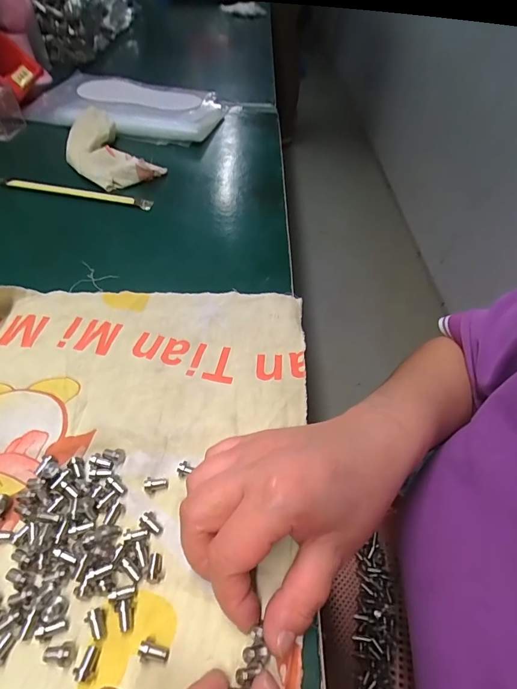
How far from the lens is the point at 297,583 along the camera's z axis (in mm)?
184

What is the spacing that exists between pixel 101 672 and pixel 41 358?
21.3 cm

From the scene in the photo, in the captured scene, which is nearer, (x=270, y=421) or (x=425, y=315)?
(x=270, y=421)

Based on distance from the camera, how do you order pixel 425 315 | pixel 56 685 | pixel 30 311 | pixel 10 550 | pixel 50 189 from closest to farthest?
1. pixel 56 685
2. pixel 10 550
3. pixel 30 311
4. pixel 50 189
5. pixel 425 315

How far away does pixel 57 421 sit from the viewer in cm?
26.7

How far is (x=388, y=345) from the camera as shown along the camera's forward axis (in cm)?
188.4

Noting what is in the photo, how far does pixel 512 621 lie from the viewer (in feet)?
0.568

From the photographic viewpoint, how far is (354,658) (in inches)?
13.61

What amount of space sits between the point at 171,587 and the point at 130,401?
0.402ft

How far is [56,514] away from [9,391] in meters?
0.111

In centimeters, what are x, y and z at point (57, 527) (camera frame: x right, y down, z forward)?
(-11.6, 10.6, 22.0)

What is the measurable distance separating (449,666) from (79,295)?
368 millimetres

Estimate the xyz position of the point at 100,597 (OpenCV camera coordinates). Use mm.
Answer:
(-83, 133, 200)

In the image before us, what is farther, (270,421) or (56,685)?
(270,421)

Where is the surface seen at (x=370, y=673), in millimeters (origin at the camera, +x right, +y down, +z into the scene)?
(100, 295, 341)

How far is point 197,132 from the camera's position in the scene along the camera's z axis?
1.859 ft

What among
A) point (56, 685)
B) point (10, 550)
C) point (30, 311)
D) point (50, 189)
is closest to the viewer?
point (56, 685)

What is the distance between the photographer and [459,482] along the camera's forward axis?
0.736ft

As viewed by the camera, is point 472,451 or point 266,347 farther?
point 266,347

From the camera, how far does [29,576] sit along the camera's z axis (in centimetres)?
20.3

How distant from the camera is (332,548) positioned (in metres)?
0.187

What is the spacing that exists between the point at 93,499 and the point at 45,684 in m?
0.083

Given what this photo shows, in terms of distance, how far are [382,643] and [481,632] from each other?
0.216m
